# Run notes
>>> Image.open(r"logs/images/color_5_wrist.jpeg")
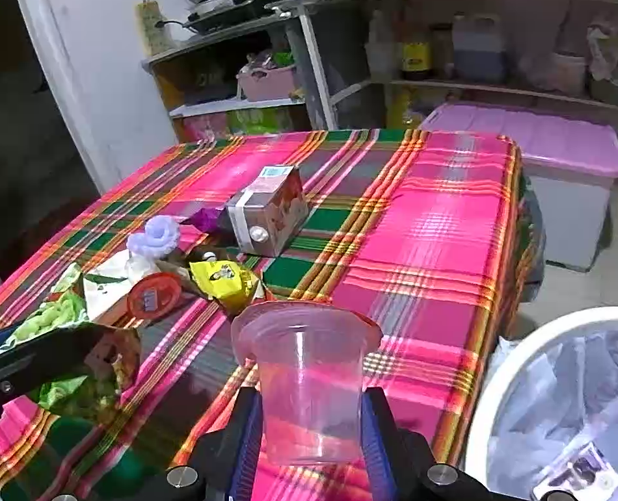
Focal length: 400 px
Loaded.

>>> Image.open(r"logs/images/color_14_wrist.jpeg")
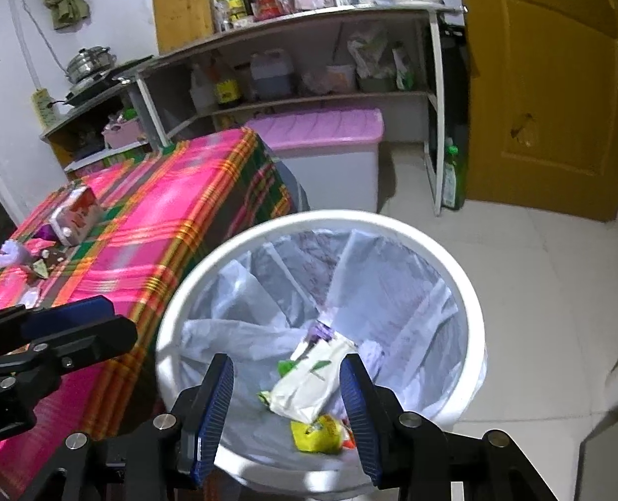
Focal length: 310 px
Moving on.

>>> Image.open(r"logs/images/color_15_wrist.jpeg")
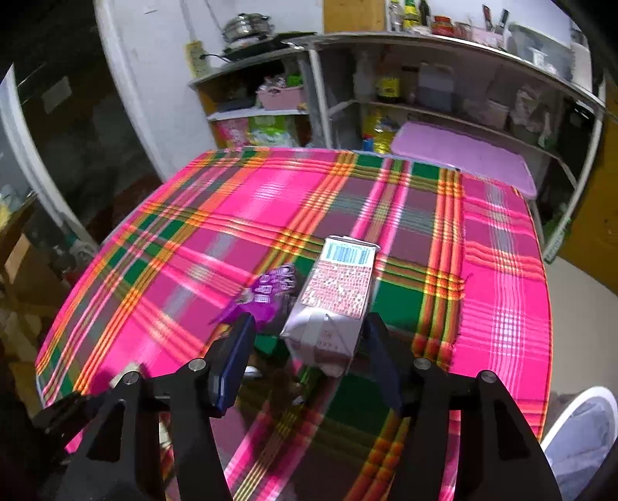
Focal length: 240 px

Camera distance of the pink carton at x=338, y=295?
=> I'd say 122 millimetres.
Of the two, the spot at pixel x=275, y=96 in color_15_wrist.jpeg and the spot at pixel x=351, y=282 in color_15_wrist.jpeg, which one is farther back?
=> It would be the spot at pixel x=275, y=96 in color_15_wrist.jpeg.
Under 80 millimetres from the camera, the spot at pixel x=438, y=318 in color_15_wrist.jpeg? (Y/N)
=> N
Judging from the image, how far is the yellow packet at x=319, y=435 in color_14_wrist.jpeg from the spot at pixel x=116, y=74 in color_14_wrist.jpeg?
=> Approximately 1293 millimetres.
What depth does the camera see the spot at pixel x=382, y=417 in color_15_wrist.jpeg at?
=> 118 millimetres or so.
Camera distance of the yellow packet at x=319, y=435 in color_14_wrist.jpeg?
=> 228 millimetres from the camera.
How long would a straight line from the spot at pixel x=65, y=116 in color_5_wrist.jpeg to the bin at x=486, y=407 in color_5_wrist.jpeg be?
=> I get 1652 millimetres.
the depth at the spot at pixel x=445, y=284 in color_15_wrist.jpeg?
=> 167 millimetres or so.
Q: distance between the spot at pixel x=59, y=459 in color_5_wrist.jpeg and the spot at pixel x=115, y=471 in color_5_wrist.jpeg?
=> I'd say 54 millimetres.
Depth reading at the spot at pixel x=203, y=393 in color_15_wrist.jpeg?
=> Looks like 66 millimetres.
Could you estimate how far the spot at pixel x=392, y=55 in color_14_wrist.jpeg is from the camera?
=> I'd say 949 millimetres.
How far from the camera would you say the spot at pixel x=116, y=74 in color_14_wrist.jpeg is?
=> The depth is 863 millimetres.
